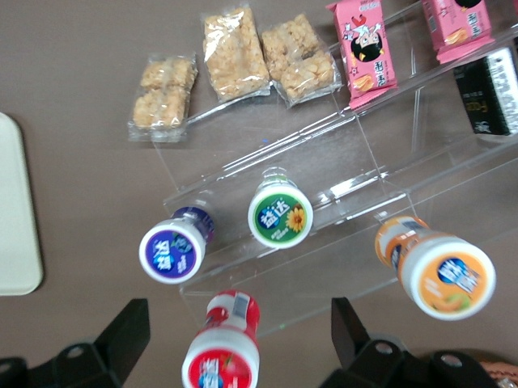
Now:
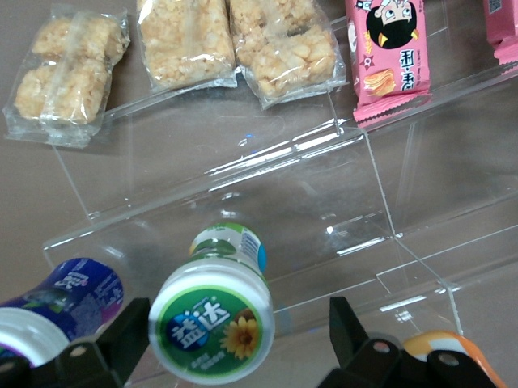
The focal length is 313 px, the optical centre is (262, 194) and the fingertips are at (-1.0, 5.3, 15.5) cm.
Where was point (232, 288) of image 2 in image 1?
[290, 193]
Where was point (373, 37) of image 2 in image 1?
[356, 55]
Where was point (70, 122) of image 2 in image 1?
[170, 126]
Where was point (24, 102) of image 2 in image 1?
[139, 117]
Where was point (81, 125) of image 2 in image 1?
[176, 128]
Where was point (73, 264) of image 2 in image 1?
[185, 209]
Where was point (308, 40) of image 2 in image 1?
[316, 61]
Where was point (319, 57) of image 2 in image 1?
[323, 71]
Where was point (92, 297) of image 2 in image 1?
[202, 223]
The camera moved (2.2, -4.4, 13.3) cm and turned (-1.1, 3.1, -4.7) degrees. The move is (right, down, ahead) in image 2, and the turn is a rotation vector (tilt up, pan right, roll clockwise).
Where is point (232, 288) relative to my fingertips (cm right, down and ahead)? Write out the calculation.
Same point in image 1: (290, 193)
Lens distortion: small
Without the rotation = (290, 193) rotated by (1.1, -3.1, 4.7) degrees = (273, 189)
Parallax in y = 189 - 288 = -99 px
Pixels from centre = 189 - 194 = -5 px
Depth = (focal length × move down - pixels from centre × move ahead) / parallax = (313 × (-4.4) - (-5) × 13.3) / (-99) = (-1377.2 - (-66.5)) / (-99) = -1310.7 / (-99) = 13.2 cm
Right of the camera = (x - centre x) × depth / focal length = (232 - 262) × 13.2 / 313 = -1.3 cm
Down from the camera = (y - centre y) × depth / focal length = (288 - 194) × 13.2 / 313 = 4.0 cm
Offset = (right, down, depth) - fingertips = (-1.3, 4.0, 13.2) - (-1.0, 5.3, 15.5) = (-0.3, -1.3, -2.3) cm
Would closing now pinch that exact spot? maybe
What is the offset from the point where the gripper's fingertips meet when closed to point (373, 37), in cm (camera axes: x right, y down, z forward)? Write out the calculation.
Same point in image 1: (356, 55)
Lens distortion: small
Without the rotation = (356, 55) rotated by (1.1, -3.1, 4.7) degrees = (350, 57)
Parallax in x = 350 - 373 = -23 px
Pixels from centre = 350 - 262 = 88 px
Depth = (focal length × move right - pixels from centre × move ahead) / parallax = (313 × 2.2 - 88 × 13.3) / (-23) = (688.6 - 1170.4) / (-23) = -481.8 / (-23) = 20.9 cm
Right of the camera = (x - centre x) × depth / focal length = (373 - 262) × 20.9 / 313 = 7.4 cm
Down from the camera = (y - centre y) × depth / focal length = (37 - 194) × 20.9 / 313 = -10.5 cm
Offset = (right, down, depth) - fingertips = (7.4, -10.5, 20.9) - (-1.0, 5.3, 15.5) = (8.4, -15.8, 5.4) cm
Would closing now pinch that exact spot? no
